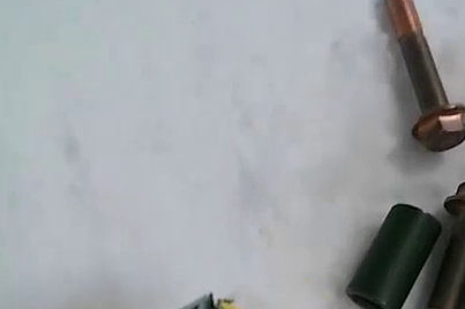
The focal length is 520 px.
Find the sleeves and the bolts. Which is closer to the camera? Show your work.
Sleeves: pixel (395, 258), depth ≈ 16.4 cm
Bolts: pixel (427, 63), depth ≈ 19.3 cm
Compare the depths: 16.4 < 19.3
Closer: sleeves
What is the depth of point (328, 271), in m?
0.178
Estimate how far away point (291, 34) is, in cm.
21.1
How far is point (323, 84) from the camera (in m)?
0.202
